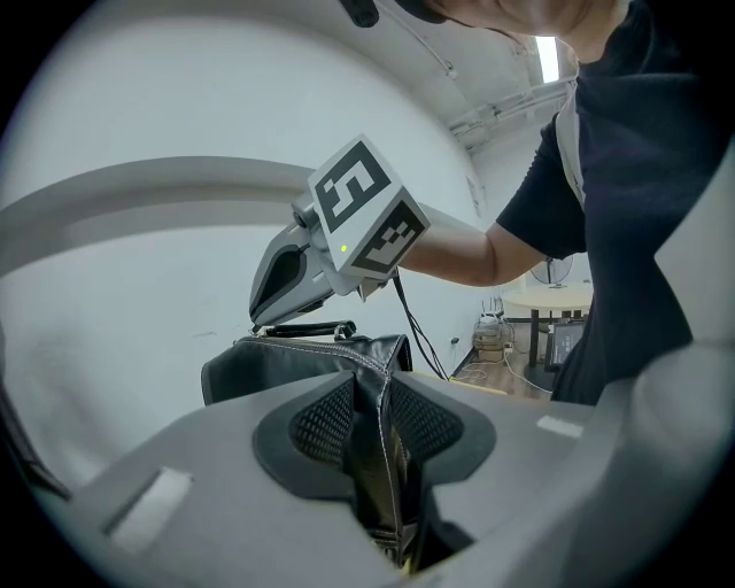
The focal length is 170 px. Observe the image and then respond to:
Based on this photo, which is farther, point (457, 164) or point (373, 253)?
point (457, 164)

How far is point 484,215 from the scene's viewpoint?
2.393m

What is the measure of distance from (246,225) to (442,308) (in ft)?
4.681

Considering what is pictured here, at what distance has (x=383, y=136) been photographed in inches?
33.79

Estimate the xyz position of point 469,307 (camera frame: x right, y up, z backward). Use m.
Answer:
(1.200, -0.198, -1.919)

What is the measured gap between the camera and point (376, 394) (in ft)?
0.337

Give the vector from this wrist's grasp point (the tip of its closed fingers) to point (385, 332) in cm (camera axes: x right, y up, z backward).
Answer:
(7.6, -16.9, -79.7)

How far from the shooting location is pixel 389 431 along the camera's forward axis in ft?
0.324

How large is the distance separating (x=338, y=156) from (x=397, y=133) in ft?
4.435

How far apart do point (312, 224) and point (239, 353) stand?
0.473 ft

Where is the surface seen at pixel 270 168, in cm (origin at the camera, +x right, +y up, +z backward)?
(-30.9, 38.3, -42.9)

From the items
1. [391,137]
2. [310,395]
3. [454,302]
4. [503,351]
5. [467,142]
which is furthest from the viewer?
[467,142]

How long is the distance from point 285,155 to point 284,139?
0.239ft

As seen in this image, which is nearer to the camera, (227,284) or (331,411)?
(331,411)

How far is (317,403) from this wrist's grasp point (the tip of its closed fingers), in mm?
49

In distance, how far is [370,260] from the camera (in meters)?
0.117

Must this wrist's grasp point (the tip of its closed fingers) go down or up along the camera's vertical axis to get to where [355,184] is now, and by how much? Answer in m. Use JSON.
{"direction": "up", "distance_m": 0.122}

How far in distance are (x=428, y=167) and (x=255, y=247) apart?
4.733ft

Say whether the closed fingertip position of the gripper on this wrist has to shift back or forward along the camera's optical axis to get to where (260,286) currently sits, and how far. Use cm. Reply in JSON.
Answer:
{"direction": "forward", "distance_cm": 5.3}

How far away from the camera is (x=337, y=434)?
0.085 metres

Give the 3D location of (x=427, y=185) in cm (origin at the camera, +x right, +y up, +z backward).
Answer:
(44.6, 81.0, -117.4)

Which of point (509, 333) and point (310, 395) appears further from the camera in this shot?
point (509, 333)

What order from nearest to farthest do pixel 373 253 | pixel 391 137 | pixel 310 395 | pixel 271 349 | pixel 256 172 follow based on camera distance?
1. pixel 310 395
2. pixel 373 253
3. pixel 271 349
4. pixel 256 172
5. pixel 391 137

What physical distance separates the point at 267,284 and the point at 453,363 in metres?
1.879

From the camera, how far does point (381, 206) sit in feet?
0.301

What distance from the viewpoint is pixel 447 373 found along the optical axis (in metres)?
1.506

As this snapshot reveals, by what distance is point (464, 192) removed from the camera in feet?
6.029
